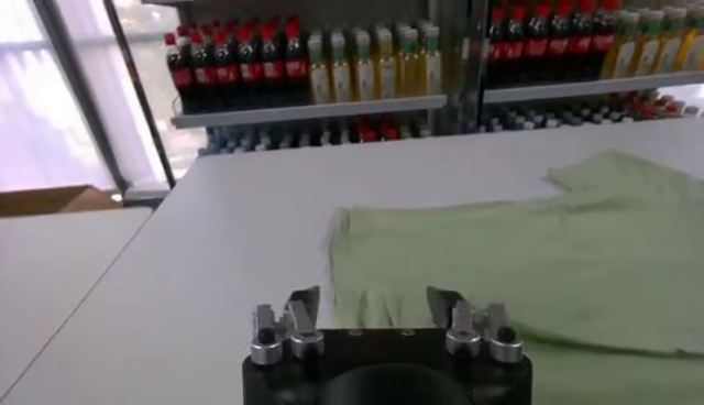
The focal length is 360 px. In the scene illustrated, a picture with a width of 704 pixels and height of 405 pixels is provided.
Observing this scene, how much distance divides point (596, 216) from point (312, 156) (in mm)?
425

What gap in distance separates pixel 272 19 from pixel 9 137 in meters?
1.56

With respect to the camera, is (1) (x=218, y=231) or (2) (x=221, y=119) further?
(2) (x=221, y=119)

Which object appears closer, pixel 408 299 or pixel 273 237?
pixel 408 299

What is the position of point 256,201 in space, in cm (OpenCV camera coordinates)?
(-13.6, -0.9, 51.7)

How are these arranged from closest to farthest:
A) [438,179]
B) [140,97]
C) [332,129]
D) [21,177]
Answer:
[438,179], [140,97], [332,129], [21,177]

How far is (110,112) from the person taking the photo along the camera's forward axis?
5.680 ft

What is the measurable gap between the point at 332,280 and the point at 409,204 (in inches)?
6.65

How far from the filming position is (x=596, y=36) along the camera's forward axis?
1116 millimetres

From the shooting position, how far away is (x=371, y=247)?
0.41 meters

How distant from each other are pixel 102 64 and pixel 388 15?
1.30 meters

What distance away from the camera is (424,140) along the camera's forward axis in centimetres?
66.2

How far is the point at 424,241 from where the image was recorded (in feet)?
1.36

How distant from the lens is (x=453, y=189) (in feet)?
1.67

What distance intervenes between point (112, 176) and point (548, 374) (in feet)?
7.01

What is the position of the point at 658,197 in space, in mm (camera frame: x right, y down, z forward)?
(392, -14, 459)

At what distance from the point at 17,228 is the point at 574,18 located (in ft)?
4.71

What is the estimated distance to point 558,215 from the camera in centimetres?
44.0

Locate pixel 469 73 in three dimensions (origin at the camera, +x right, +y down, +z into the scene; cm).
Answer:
(33.5, -38.6, 103.4)

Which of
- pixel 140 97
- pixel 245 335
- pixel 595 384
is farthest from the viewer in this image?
pixel 140 97

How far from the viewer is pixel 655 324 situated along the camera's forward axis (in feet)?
0.97

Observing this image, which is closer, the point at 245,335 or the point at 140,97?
the point at 245,335

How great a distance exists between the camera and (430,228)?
43.6cm
